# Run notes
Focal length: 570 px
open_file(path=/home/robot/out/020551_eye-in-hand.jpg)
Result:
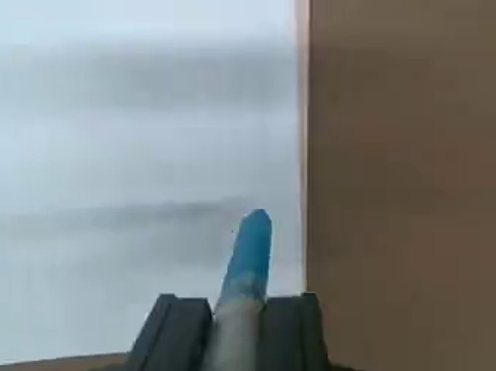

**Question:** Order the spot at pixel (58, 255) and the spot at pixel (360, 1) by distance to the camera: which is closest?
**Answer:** spot at pixel (360, 1)

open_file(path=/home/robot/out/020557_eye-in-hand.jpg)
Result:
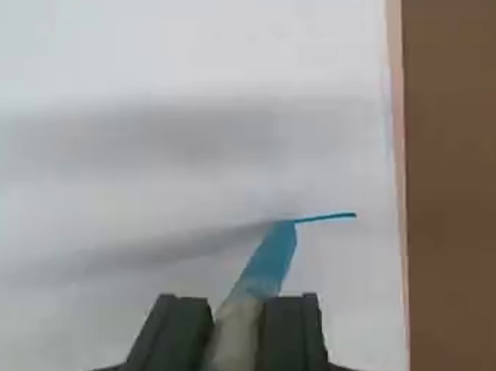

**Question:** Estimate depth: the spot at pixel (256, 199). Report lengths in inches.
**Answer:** 11.1

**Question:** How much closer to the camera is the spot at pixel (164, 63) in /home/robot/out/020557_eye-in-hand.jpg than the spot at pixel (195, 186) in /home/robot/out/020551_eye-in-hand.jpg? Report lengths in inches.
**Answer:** 1.8

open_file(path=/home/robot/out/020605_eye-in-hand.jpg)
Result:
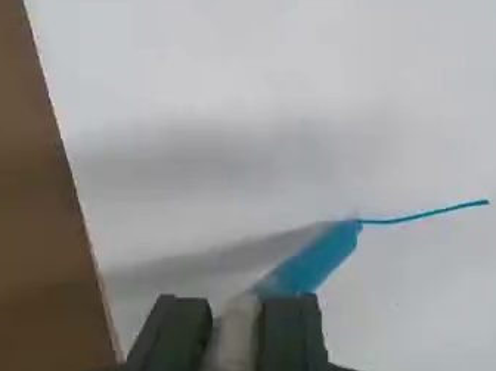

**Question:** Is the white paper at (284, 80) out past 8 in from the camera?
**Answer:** yep

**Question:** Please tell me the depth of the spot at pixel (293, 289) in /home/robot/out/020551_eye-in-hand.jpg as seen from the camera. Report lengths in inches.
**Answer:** 13.1

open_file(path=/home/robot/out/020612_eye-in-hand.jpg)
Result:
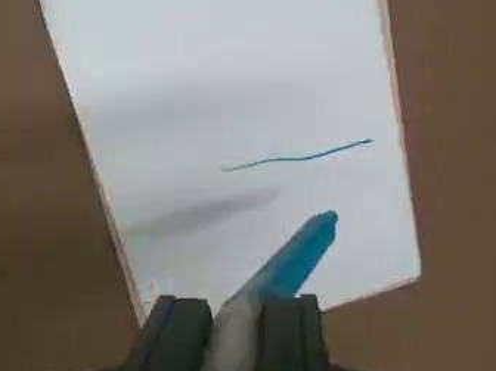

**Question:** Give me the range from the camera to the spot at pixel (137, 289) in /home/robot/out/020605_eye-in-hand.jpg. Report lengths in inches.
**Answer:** 10.8

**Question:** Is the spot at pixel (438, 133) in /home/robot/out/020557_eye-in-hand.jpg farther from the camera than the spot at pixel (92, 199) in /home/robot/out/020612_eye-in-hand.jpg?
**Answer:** nope

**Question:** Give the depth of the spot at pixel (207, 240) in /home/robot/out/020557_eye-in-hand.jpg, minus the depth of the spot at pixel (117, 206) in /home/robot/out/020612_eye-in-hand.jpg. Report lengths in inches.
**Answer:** -4.2

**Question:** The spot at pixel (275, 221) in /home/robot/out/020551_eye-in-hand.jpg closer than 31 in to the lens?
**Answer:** yep

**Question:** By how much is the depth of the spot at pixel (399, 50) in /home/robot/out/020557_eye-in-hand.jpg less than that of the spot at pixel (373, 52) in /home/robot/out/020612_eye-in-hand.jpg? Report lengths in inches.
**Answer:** 5.0

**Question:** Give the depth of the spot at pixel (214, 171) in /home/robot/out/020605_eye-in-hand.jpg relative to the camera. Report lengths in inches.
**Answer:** 10.4

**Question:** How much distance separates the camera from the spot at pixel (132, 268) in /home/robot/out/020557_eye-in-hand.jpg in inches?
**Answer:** 11.3

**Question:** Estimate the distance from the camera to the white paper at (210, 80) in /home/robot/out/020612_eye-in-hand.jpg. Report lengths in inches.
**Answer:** 14.9

